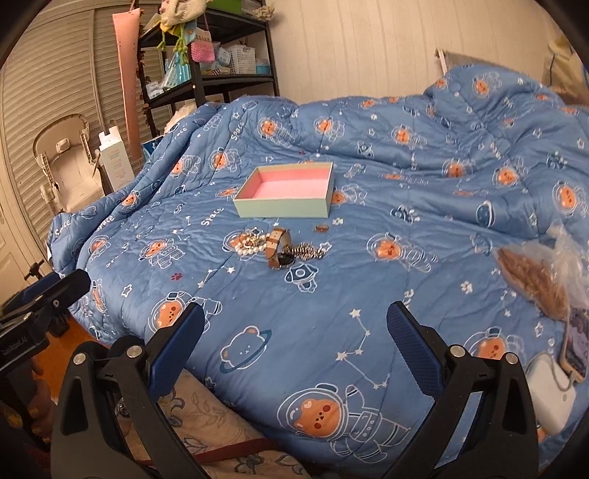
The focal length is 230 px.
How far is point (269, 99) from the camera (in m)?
0.777
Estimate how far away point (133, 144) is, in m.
0.855
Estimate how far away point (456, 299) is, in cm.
23.7
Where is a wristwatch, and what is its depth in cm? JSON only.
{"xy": [279, 260], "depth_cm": 33.7}
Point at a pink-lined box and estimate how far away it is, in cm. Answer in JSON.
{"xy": [293, 190], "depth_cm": 54.0}
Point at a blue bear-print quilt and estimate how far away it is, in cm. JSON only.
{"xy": [446, 175], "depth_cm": 50.5}
